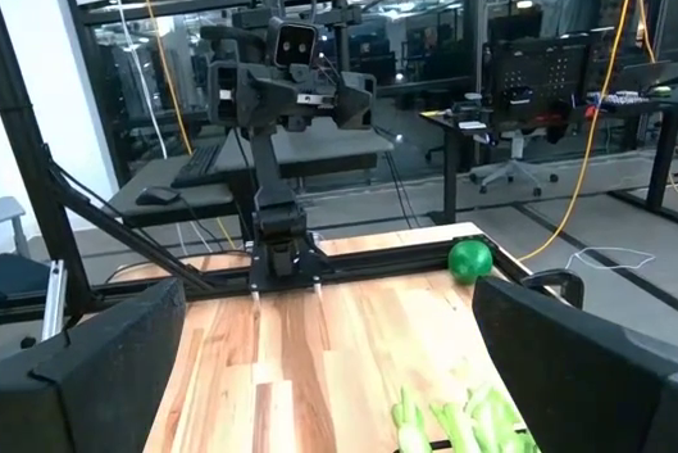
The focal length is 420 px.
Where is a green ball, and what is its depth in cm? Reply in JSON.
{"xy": [469, 256], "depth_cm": 65.3}
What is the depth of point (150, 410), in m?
0.086
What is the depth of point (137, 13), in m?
3.222
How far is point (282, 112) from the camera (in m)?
0.422
